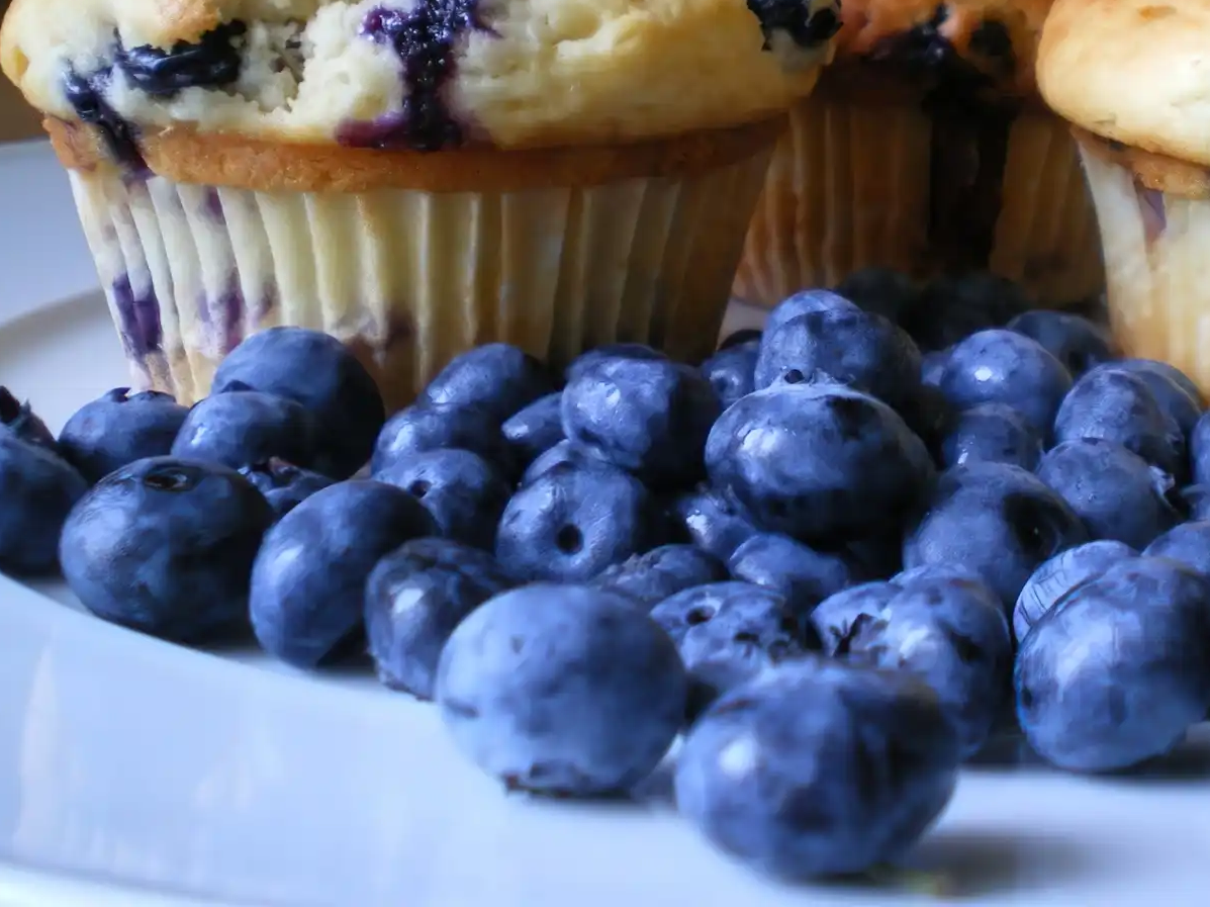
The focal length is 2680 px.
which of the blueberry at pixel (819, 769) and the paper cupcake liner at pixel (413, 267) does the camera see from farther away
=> The paper cupcake liner.
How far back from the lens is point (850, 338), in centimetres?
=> 22.1 cm.
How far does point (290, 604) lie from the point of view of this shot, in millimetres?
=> 193 mm.
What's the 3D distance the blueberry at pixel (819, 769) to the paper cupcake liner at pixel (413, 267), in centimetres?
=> 8.9 cm.
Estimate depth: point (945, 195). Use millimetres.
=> 284 mm.
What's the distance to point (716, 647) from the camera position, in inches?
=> 7.3 in.
